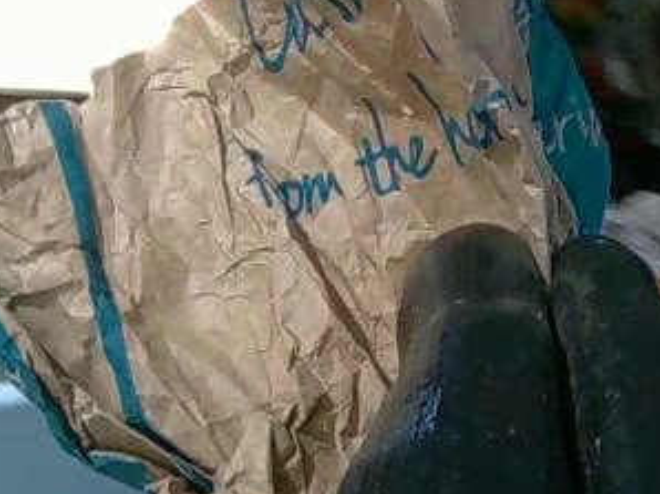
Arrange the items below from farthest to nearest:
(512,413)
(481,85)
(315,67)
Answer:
1. (315,67)
2. (481,85)
3. (512,413)

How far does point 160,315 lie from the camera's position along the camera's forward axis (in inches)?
5.48

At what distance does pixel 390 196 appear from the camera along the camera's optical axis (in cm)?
12.4

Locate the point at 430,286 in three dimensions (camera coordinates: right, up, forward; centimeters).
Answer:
(0.9, -0.4, 8.3)

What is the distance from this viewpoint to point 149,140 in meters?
0.149

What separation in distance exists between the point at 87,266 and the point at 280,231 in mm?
32

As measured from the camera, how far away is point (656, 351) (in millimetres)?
67

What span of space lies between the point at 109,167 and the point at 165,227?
0.016 m

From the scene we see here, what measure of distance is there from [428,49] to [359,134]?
0.020 metres

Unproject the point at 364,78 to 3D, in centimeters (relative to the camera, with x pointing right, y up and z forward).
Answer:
(0.5, 2.3, 12.5)

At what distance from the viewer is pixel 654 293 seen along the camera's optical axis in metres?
0.078

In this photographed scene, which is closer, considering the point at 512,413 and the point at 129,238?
the point at 512,413

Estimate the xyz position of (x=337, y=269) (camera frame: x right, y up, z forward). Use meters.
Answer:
(0.001, -0.003, 0.128)

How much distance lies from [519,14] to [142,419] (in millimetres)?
79

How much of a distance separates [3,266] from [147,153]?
0.028 metres

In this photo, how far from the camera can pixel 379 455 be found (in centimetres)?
6.3

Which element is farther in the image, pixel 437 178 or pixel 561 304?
pixel 437 178

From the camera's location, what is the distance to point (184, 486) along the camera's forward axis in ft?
0.411

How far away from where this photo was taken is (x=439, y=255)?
9.0cm

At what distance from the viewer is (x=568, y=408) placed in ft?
0.228

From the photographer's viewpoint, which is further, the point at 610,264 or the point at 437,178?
the point at 437,178

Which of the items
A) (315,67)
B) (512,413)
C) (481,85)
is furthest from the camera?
(315,67)
